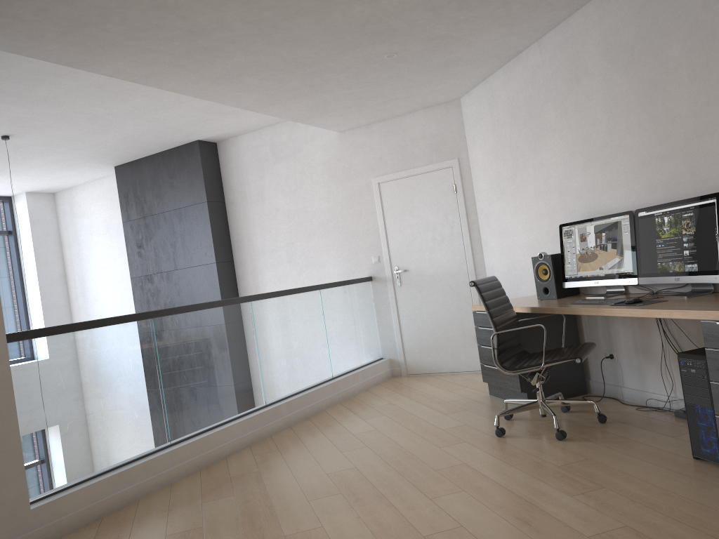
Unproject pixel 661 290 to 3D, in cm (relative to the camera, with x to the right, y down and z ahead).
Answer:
(187, 13, 385)

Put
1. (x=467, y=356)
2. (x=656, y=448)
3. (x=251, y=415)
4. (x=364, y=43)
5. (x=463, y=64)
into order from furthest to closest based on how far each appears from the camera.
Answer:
(x=467, y=356), (x=463, y=64), (x=251, y=415), (x=364, y=43), (x=656, y=448)

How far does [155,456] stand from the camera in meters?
3.88

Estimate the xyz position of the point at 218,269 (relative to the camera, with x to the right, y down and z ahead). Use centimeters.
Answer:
(-167, 0, 740)

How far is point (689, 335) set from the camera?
3.69 metres

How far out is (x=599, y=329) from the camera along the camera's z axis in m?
4.50

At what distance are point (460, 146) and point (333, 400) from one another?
9.00ft

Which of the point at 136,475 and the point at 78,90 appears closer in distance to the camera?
the point at 136,475

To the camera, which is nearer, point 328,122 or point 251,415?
point 251,415

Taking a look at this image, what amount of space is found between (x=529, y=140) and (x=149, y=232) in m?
4.97

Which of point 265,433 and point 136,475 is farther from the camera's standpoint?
point 265,433

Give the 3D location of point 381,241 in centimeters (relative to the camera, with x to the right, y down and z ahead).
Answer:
(24, -30, 662)

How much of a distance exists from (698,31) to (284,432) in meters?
3.82

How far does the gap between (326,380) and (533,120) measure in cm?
290

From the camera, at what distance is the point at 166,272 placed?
7.79 m

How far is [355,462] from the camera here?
3806 millimetres

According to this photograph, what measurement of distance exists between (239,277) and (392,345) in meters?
2.19

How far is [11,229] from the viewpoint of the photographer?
355 inches

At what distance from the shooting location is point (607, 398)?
4441 mm

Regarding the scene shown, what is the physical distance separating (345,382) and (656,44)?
12.3ft

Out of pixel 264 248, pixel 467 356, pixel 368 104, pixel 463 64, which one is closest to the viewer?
pixel 463 64

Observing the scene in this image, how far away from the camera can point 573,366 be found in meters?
4.64

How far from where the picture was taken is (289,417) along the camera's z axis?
16.5 feet
